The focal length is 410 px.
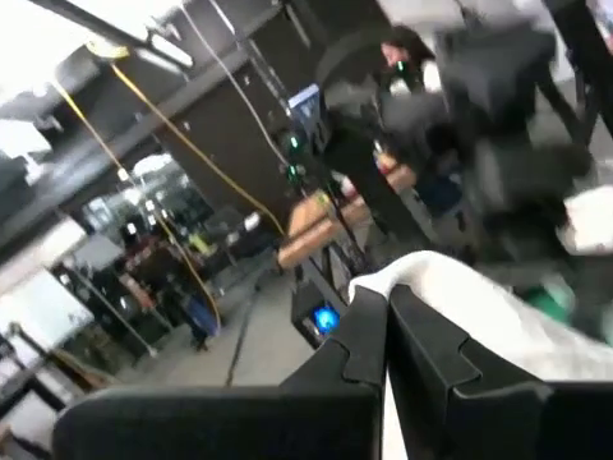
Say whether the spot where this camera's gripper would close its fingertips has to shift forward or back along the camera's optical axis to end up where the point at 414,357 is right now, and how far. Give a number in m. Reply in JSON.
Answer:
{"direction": "back", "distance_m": 0.035}

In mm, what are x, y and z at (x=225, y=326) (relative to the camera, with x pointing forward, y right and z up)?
(4991, -949, -1143)

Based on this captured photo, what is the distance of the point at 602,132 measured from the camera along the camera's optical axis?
0.603 meters

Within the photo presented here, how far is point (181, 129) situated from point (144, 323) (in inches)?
101.18

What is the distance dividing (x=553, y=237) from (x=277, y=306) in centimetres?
429.2

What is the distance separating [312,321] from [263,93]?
10.224ft

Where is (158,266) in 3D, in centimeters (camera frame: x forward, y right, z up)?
(471.3, -161.3, -40.3)

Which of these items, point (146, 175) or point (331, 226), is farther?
point (146, 175)

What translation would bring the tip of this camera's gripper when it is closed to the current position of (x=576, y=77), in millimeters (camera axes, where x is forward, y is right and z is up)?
(465, 377, 245)

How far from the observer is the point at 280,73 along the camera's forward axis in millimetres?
4607

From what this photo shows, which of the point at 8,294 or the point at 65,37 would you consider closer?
the point at 65,37

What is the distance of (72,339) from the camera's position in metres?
5.224

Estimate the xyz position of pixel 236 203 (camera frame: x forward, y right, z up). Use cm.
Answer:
(493.4, -80.0, 30.5)

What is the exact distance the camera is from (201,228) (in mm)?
4986

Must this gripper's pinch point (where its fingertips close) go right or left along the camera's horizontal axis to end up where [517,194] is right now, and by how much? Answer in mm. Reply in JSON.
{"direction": "right", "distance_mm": 108}

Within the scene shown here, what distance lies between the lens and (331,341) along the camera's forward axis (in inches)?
2.83

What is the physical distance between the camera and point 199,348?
4.992 metres

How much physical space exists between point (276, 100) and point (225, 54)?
71.4 centimetres

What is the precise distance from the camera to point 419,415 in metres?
0.071

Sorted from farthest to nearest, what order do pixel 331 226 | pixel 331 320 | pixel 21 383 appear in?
1. pixel 21 383
2. pixel 331 320
3. pixel 331 226

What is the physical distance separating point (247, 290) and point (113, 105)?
2.667 m

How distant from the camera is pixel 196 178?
487.6 cm

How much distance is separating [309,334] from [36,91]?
13.048ft

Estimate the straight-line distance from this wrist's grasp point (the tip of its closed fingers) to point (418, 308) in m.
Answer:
0.023

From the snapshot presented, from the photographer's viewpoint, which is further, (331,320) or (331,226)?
(331,320)

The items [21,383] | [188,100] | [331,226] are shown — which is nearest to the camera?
[331,226]

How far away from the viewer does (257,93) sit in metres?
4.673
